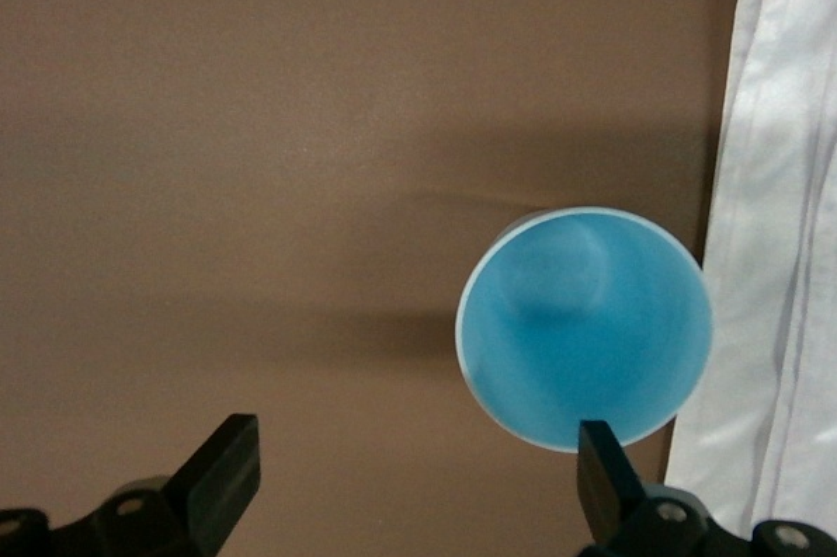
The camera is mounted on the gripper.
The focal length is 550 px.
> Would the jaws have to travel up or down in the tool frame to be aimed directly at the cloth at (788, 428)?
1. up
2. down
2
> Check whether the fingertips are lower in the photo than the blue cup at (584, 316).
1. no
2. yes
2
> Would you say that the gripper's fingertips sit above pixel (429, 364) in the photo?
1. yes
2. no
2
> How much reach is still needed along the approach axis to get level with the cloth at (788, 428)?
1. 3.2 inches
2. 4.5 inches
1
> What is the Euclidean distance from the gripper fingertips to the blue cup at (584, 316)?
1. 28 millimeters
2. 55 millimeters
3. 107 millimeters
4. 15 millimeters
3
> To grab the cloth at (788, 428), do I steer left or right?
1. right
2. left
1
